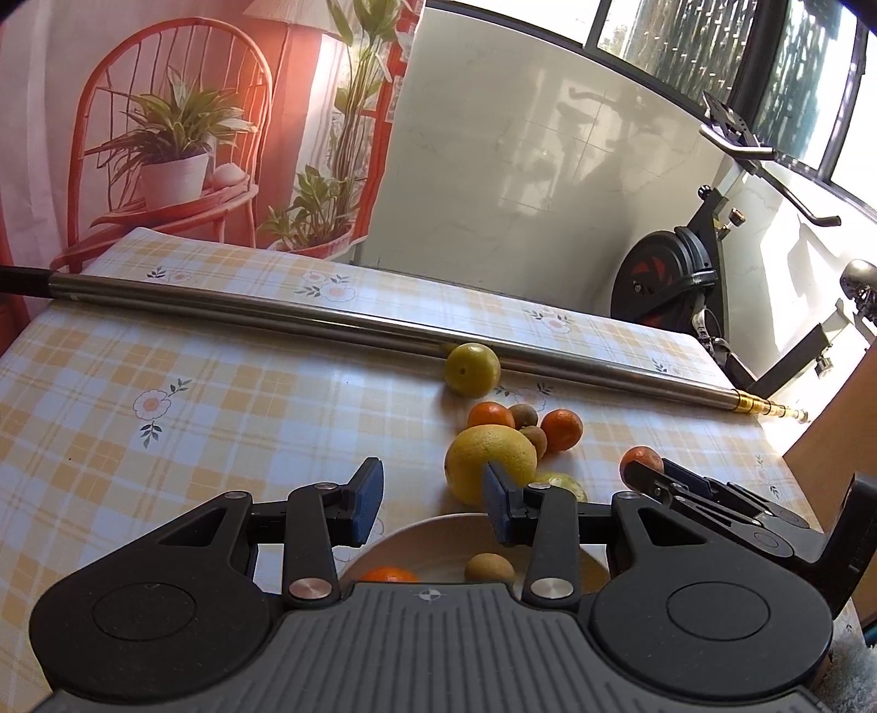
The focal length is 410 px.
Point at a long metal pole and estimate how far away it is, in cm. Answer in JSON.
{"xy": [329, 318], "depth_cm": 34.9}
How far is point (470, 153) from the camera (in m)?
1.235
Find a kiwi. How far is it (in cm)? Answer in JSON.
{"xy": [489, 568], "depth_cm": 20.8}
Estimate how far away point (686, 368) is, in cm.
50.9
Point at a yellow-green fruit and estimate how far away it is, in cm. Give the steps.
Location: (472, 369)
Endpoints: (444, 367), (500, 373)
Size in the image = √((500 - 444)² + (373 - 367)²) = 56 px
Real size ≈ 4.6 cm
Depth = focal length × real size / size in the image = 410 × 4.6 / 56 = 33.7 cm
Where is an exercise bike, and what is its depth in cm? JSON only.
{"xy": [675, 280], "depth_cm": 110.2}
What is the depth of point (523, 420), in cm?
31.9
